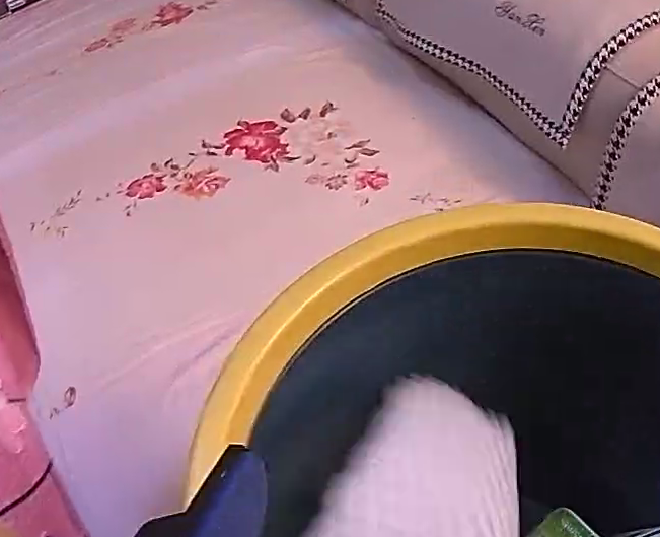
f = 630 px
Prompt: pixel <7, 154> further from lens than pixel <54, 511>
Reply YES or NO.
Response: YES.

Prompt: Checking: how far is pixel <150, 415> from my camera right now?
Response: About 29.3 inches.

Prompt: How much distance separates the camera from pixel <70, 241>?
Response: About 38.9 inches.

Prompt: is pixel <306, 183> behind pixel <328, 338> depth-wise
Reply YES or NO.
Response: YES.

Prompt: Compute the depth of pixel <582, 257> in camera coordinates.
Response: About 9.4 inches.

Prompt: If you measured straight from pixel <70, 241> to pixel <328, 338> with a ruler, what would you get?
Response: About 34.5 inches.

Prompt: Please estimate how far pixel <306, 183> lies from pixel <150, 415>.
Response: About 17.6 inches.

